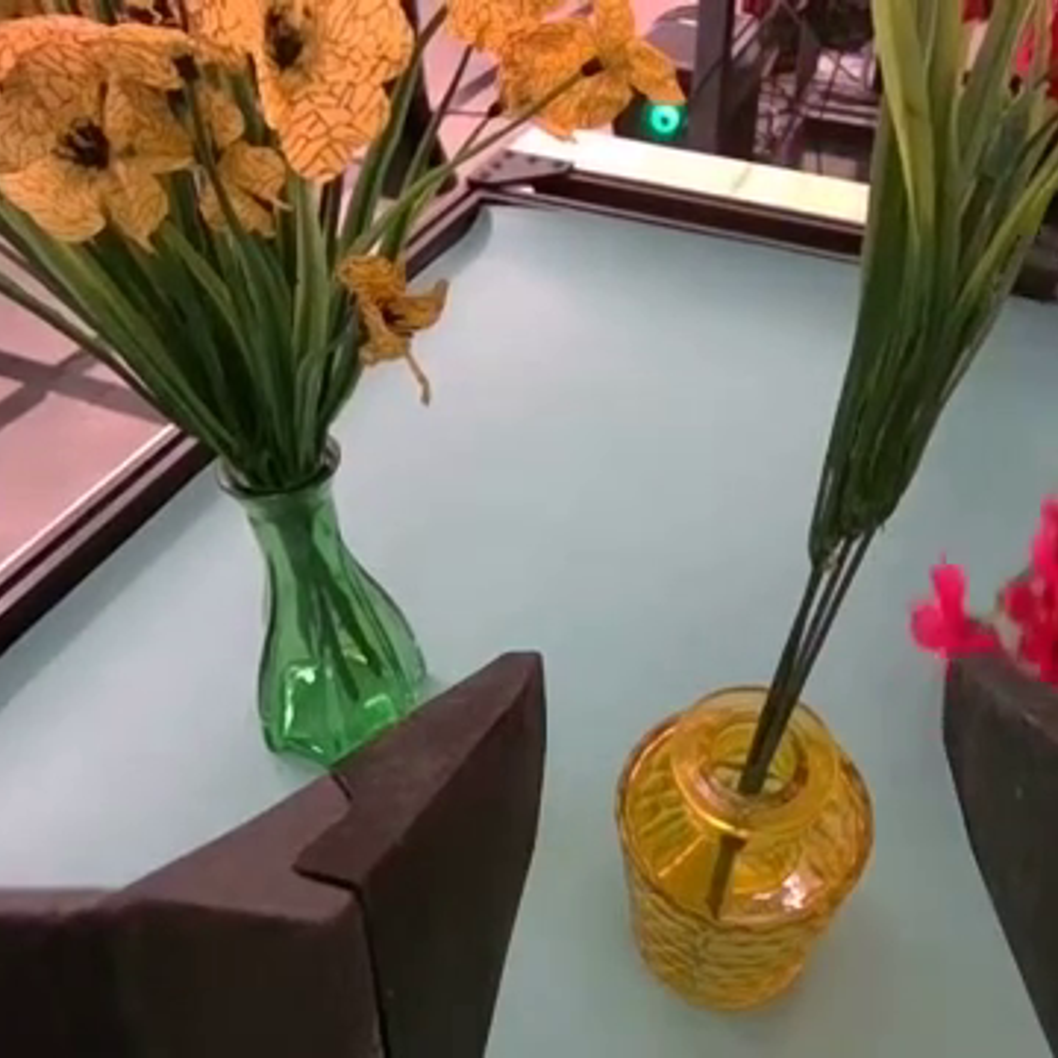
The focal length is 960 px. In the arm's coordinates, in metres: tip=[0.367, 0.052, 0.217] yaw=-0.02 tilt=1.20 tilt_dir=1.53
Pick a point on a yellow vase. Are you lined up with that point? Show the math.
Yellow vase: pixel (736, 847)
Where the gripper would land if lowered vertically: below the picture
Gap right in the picture ~ 0.011 m
Gap up in the picture ~ 0.059 m
Picture right, in the arm's axes = (cos(yaw), sin(yaw)) = (cos(-0.02), sin(-0.02)) = (1.000, -0.020)
Picture up, in the arm's axes = (-sin(yaw), cos(yaw)) = (0.020, 1.000)
Move = gap right * picture right + gap up * picture up = 0.011 * (1.000, -0.020) + 0.059 * (0.020, 1.000) = (0.012, 0.059) m
New position = tip + move = (0.367, 0.052) + (0.012, 0.059) = (0.379, 0.111) m
Distance to move = sqrt(0.012**2 + 0.059**2) = 0.060 m
Lined up (within 0.02 m)? 0.060 >= 0.02, so no
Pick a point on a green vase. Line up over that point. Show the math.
Green vase: pixel (336, 624)
Where the gripper would land if lowered vertically: below the picture
Gap right in the picture ~ -0.120 m
Gap up in the picture ~ 0.157 m
Picture right, in the arm's axes = (cos(yaw), sin(yaw)) = (cos(-0.02), sin(-0.02)) = (1.000, -0.020)
Picture up, in the arm's axes = (-sin(yaw), cos(yaw)) = (0.020, 1.000)
Move = gap right * picture right + gap up * picture up = -0.120 * (1.000, -0.020) + 0.157 * (0.020, 1.000) = (-0.117, 0.159) m
New position = tip + move = (0.367, 0.052) + (-0.117, 0.159) = (0.250, 0.211) m
Distance to move = sqrt((-0.117)**2 + 0.159**2) = 0.197 m
Already lined up (within 0.02 m)? 0.197 >= 0.02, so no
